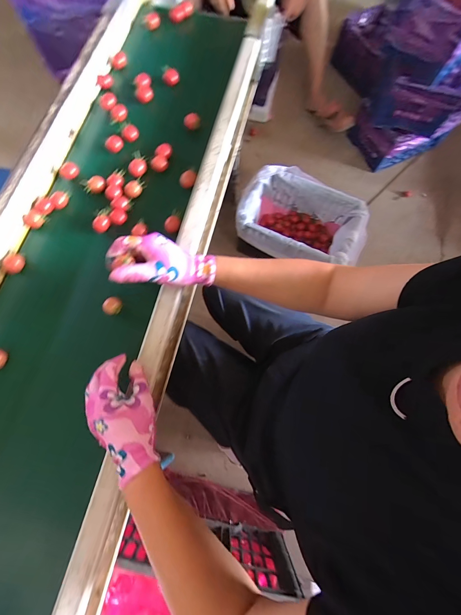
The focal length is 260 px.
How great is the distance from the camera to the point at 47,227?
20.18 inches

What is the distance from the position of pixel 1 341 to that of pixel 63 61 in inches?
48.60

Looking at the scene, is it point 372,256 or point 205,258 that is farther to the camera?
point 372,256

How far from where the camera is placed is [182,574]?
0.878 ft

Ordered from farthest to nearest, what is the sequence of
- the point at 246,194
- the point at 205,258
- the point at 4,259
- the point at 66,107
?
the point at 246,194 → the point at 66,107 → the point at 4,259 → the point at 205,258

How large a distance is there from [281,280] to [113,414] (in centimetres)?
29.0

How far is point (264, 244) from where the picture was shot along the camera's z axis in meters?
0.902

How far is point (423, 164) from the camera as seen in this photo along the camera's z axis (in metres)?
1.148

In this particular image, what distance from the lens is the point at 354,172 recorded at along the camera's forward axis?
1143mm

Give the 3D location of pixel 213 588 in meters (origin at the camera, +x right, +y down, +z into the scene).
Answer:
(-0.017, 0.281, 0.265)

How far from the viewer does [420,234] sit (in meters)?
1.115

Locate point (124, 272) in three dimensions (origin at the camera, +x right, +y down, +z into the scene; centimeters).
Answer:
(-14.0, -4.7, 35.0)

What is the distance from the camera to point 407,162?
1173 mm

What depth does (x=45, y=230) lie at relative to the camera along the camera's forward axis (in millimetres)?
513

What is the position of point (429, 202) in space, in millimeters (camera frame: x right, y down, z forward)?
(849, -448, 1129)

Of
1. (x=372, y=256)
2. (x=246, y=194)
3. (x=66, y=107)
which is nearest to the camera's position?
(x=66, y=107)

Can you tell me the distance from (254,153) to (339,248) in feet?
2.350

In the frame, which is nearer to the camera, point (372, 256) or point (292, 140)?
point (372, 256)

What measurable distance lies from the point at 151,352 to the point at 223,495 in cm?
57.1

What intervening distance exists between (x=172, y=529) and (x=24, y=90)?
6.497 ft

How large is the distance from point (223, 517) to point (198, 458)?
0.818 ft

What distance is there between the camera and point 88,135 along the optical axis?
1.906 ft
